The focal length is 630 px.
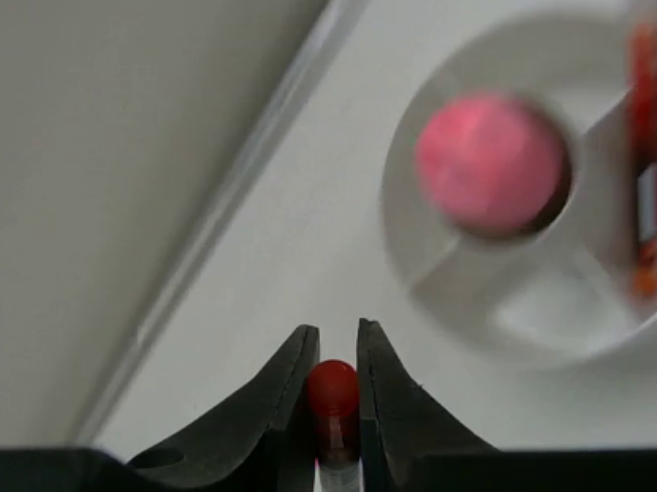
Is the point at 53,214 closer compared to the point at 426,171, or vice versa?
the point at 426,171

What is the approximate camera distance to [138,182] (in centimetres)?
51.3

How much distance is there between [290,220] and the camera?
47.1 centimetres

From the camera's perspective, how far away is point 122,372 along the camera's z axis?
0.60 m

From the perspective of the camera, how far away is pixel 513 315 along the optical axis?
32.5cm

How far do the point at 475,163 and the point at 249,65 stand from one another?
34.8 cm

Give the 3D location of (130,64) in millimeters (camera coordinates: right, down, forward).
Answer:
(-137, -126, 443)

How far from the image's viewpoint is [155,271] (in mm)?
584

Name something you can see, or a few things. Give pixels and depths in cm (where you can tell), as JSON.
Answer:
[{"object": "red-capped pen", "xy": [337, 457]}, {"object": "round white divided cup", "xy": [559, 307], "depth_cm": 31.2}]

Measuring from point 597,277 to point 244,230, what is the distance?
320 mm

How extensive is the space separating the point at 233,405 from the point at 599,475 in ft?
0.23

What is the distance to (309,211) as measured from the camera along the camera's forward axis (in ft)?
1.51

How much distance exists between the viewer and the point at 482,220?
212 millimetres

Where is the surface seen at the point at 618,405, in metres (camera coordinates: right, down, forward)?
(0.147, 0.081, 0.307)

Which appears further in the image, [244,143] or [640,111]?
[244,143]

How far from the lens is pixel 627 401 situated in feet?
1.00

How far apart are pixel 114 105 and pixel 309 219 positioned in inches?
6.32

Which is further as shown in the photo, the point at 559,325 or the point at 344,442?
the point at 559,325
